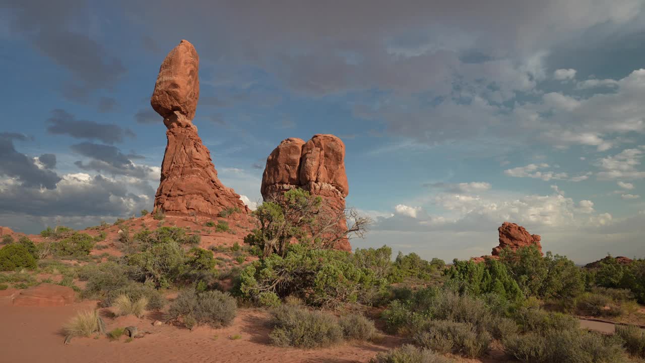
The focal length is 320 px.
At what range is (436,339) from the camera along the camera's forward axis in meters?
7.50

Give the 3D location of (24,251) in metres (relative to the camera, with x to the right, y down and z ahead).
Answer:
(-18.21, 4.26, 19.33)

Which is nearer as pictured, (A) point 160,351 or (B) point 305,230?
(A) point 160,351

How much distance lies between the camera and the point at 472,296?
11.6 meters

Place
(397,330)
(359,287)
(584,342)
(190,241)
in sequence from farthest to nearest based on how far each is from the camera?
(190,241)
(359,287)
(397,330)
(584,342)

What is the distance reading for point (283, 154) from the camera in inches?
1730

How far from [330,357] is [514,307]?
7142 millimetres

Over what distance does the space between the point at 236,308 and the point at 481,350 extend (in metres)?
7.39

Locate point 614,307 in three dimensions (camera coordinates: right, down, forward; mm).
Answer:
(11650, 5016, 12625)

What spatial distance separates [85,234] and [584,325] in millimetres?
34315

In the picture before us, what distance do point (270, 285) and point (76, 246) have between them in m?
21.6

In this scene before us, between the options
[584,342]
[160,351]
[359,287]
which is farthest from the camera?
[359,287]

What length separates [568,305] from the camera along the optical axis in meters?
13.7

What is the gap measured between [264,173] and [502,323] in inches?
1611

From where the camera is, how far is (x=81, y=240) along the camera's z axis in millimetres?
25719

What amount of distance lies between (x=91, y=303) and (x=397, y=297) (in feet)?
41.8

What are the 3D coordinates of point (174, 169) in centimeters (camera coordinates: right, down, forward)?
(-1696, -135, 3616)

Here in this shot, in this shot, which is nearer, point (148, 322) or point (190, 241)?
point (148, 322)

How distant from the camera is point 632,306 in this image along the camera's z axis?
12.9 metres

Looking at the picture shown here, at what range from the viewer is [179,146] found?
36906 mm

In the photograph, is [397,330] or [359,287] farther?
[359,287]

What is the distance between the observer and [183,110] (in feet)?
124

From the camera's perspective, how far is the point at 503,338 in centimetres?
823
